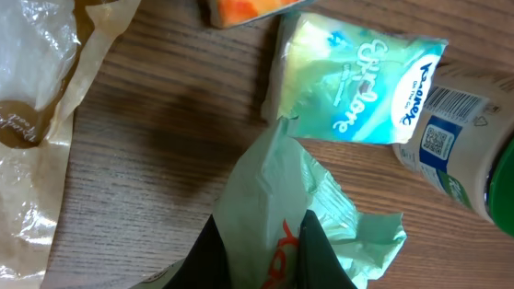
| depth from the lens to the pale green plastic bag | 8 cm. |
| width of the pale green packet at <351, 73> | 5 cm. |
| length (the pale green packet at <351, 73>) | 7 cm. |
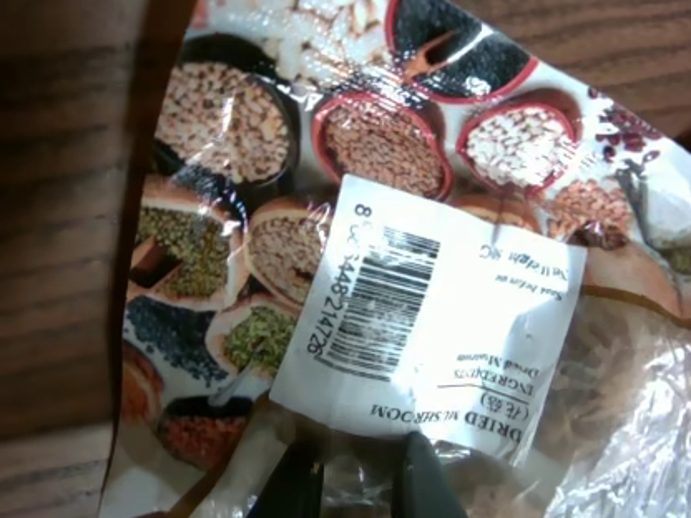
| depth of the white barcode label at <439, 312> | 9 cm. |
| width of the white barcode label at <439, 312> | 4 cm. |
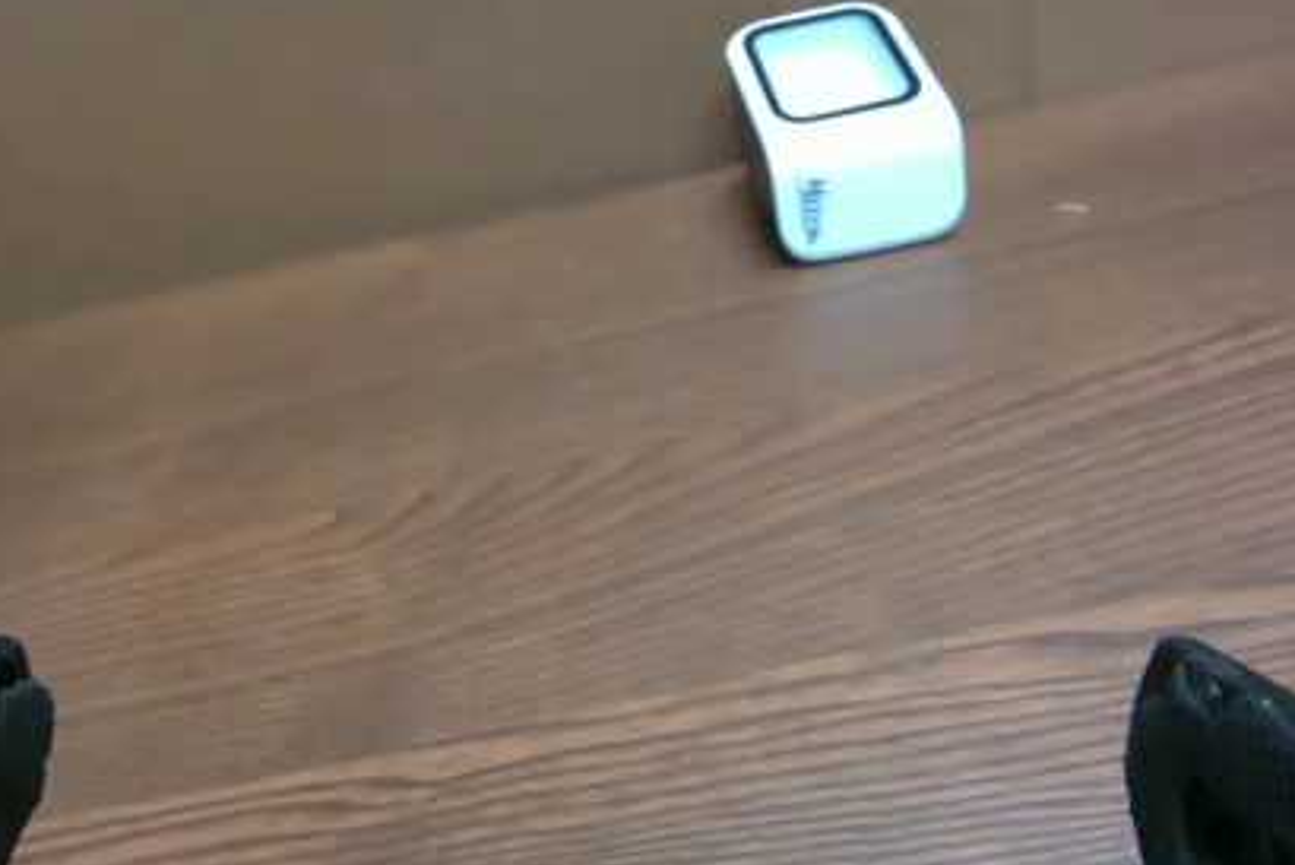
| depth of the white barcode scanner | 47 cm. |
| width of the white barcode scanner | 9 cm. |
